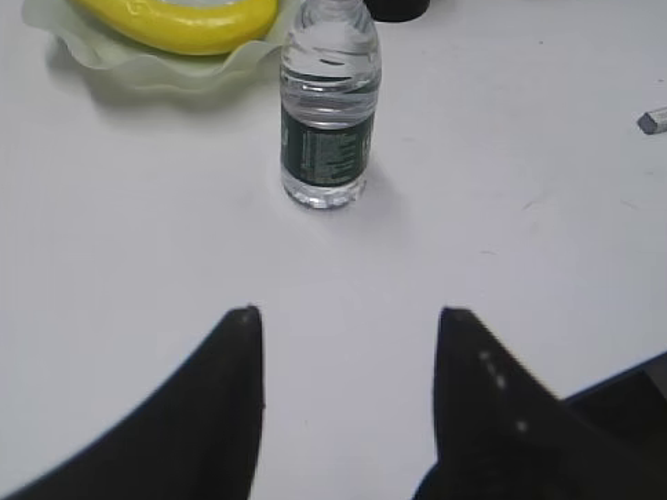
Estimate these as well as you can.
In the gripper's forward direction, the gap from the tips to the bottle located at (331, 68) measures 26.2 centimetres.
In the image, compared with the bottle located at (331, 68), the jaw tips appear lower.
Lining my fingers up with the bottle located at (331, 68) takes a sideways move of 0.6 centimetres left.
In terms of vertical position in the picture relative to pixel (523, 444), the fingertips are further up.
